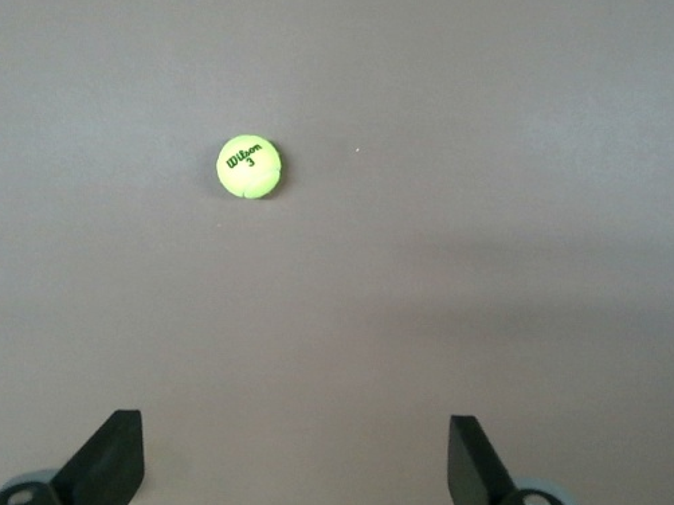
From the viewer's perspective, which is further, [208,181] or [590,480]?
[590,480]

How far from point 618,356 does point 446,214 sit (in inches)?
10.85

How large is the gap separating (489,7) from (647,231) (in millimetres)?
320

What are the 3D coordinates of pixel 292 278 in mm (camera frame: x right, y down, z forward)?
(-53, 31, 613)

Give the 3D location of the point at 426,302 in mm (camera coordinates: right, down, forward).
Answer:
(106, 60, 620)

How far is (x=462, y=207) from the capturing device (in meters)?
0.606

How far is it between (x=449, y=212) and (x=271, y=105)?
23.8 cm

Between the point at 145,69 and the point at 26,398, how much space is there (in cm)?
42.0

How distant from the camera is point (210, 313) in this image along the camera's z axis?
617mm

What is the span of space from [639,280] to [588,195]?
0.398 feet

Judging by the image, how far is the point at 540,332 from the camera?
62.8 cm

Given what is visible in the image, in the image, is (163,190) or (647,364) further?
(647,364)

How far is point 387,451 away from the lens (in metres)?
0.643

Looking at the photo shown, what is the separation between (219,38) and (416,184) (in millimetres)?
277

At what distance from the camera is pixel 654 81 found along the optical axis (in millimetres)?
592

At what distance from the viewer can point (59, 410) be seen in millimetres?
628

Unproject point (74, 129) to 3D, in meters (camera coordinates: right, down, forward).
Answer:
(-0.300, -0.141, 0.586)

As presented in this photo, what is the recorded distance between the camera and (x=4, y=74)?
22.69 inches

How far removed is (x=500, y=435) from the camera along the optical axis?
2.108 feet

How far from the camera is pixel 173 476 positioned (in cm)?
64.2

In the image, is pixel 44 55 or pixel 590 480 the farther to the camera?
pixel 590 480
